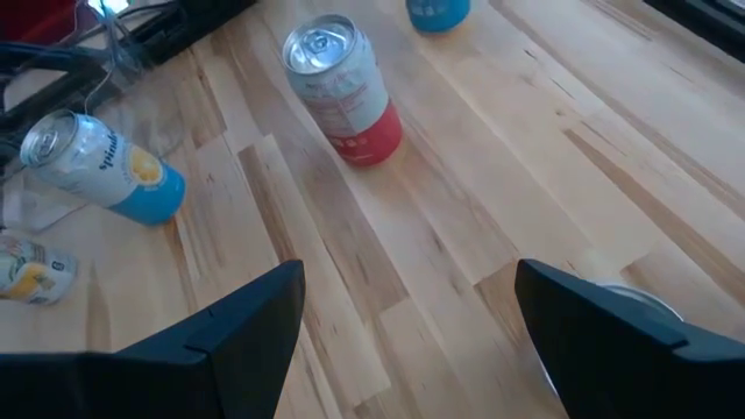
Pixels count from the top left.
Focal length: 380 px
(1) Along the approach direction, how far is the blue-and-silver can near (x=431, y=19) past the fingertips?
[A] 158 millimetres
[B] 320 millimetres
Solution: B
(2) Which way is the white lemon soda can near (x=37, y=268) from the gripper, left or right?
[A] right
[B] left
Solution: B
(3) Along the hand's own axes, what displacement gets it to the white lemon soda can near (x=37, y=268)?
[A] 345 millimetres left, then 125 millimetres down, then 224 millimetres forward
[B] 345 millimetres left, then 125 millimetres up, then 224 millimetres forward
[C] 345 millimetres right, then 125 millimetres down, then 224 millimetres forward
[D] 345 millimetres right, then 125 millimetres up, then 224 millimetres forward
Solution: A
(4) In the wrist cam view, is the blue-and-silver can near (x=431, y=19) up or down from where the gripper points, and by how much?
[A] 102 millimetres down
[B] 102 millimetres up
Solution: B
